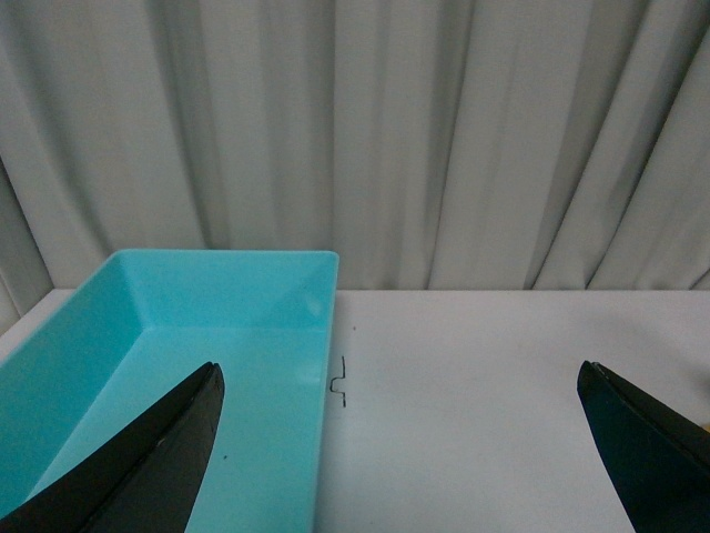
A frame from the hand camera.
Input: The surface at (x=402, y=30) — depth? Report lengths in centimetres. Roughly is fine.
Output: 42 centimetres
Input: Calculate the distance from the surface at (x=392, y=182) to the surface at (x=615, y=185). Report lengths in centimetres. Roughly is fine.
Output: 27 centimetres
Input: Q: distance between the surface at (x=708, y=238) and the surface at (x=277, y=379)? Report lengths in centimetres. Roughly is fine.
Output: 56 centimetres
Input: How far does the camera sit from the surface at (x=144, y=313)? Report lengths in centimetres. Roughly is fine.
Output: 51 centimetres
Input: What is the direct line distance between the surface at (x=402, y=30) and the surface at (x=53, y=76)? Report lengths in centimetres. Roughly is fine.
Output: 35 centimetres
